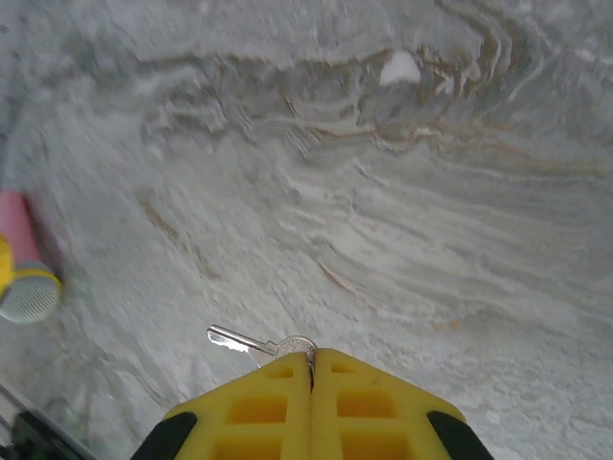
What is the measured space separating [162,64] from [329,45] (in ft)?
0.527

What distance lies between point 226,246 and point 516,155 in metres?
0.171

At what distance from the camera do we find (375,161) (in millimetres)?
191

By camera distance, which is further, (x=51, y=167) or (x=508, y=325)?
(x=51, y=167)

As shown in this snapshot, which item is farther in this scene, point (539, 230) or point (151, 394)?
point (151, 394)

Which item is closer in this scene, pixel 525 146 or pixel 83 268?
pixel 525 146

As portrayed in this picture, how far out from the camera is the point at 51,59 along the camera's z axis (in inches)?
16.67

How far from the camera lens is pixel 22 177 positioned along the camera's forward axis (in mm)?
437

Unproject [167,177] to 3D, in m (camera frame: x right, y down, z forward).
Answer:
(-0.108, -0.039, 0.285)

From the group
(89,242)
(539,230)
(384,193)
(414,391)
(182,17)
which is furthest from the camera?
(89,242)

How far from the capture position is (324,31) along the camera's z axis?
0.710 feet

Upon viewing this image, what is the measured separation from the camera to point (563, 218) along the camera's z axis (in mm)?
145

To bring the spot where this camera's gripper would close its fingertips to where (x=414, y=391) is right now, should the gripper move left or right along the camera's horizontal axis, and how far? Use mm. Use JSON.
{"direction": "right", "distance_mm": 19}

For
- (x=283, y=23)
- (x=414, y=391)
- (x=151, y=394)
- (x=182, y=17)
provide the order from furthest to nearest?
(x=182, y=17) > (x=151, y=394) > (x=283, y=23) > (x=414, y=391)

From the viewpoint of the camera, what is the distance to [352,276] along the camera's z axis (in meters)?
0.192

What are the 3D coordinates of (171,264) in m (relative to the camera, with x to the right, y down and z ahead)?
(-0.099, 0.026, 0.272)

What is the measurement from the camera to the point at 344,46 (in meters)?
0.208

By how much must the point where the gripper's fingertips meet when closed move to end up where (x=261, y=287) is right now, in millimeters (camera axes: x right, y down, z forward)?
(-29, -1, 131)

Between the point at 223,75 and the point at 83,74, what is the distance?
0.211m

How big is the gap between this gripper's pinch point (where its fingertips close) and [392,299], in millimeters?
95

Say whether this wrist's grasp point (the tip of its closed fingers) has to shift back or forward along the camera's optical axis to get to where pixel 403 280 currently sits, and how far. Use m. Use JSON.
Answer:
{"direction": "forward", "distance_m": 0.084}

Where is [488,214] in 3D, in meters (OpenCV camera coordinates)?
(0.077, -0.007, 0.160)

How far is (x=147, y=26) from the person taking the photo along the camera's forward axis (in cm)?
32.0

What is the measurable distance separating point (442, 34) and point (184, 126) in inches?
7.39

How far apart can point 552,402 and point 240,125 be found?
219 millimetres

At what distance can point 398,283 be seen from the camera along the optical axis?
0.179m

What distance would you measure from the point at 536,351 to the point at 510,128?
9.2 centimetres
